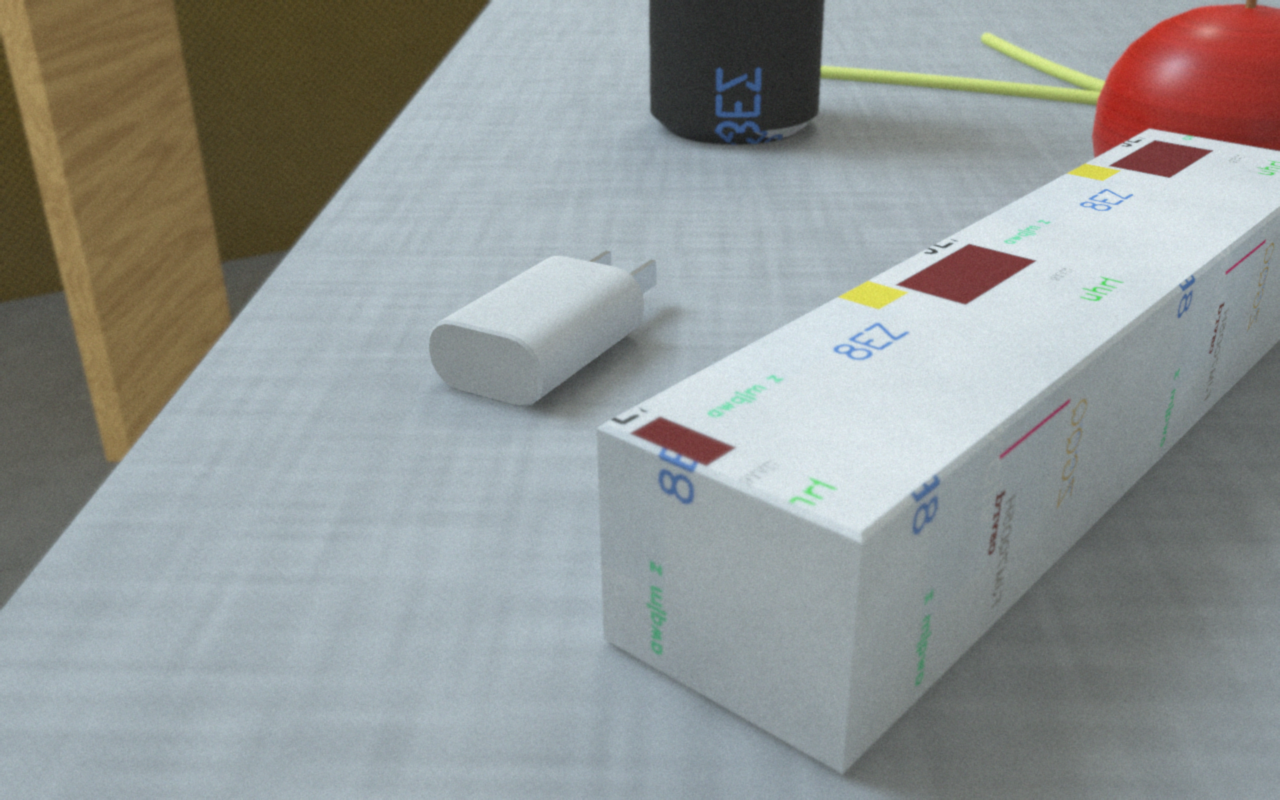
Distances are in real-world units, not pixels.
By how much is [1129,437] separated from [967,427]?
6.1 centimetres

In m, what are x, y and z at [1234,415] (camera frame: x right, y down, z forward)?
(0.120, 0.003, 0.251)

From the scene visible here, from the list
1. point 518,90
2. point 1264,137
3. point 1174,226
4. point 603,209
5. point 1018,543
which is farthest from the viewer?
point 518,90

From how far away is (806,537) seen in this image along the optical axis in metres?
0.153

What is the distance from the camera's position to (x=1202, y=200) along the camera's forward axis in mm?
252

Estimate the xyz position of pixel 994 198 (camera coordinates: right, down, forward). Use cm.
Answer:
(10.6, -6.0, 37.2)

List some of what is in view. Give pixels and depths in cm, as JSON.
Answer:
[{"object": "plug", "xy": [539, 327], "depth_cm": 25.6}]

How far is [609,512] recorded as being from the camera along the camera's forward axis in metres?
0.178

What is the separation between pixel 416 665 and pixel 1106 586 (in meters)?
0.110

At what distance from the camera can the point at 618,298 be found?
0.275 meters

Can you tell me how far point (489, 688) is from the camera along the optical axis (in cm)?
18.2

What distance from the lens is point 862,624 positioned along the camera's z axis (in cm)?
15.5

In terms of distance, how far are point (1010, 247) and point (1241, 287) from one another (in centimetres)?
5.0

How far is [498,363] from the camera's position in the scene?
25.6cm

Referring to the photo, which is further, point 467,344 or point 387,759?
point 467,344

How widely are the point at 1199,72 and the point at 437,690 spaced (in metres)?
0.237

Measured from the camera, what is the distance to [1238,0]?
25.37 inches

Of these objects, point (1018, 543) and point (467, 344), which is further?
point (467, 344)
